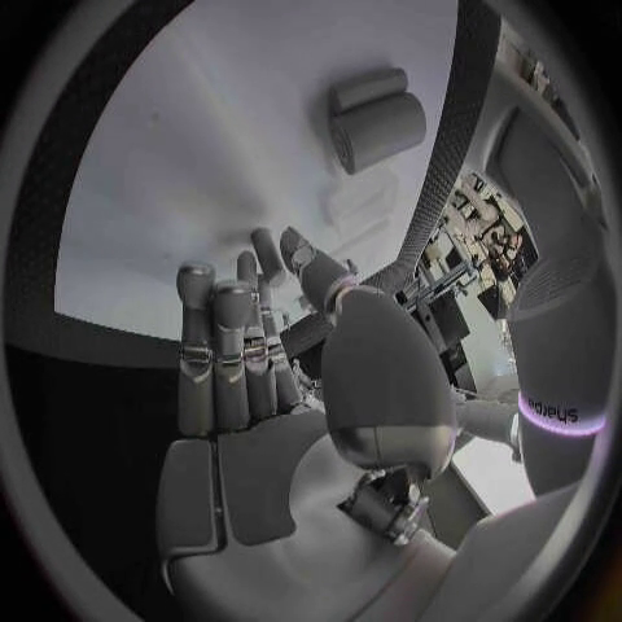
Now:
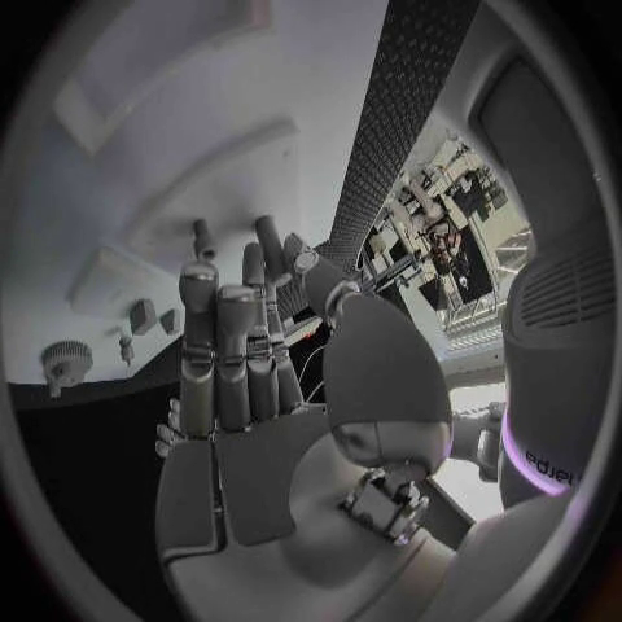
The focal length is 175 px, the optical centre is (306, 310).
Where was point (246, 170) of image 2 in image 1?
[369, 237]
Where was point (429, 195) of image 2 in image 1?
[482, 196]
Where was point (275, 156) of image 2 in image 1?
[380, 230]
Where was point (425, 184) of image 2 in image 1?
[478, 186]
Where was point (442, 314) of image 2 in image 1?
[503, 323]
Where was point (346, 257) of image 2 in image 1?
[406, 269]
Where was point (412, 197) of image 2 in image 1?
[466, 200]
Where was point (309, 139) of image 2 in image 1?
[393, 221]
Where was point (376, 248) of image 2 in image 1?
[431, 255]
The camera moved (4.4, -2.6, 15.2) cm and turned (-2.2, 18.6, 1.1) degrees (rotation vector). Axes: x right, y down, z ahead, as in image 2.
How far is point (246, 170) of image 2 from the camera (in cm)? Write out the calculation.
Match in image 1: (369, 237)
Lens distortion: too large to triangulate
Depth by eye: about 8.5 cm
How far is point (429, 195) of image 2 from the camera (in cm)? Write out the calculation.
Match in image 1: (482, 196)
Lens distortion: too large to triangulate
Depth by eye: about 174.7 cm
